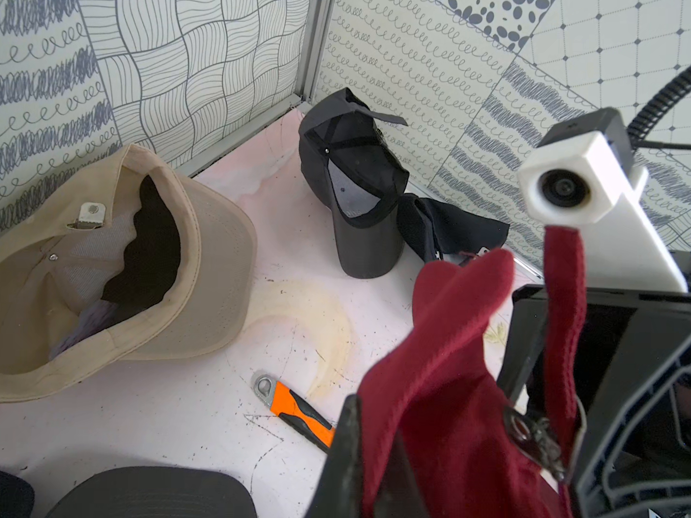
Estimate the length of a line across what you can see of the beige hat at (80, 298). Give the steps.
Real size: about 14.9 cm
Edge pixels: (52, 194), (99, 369)
Apparent size = sqrt((99 - 52)^2 + (369 - 194)^2) = 181 px
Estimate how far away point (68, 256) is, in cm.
36.5
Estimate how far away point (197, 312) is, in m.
0.367
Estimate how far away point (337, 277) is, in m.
0.488
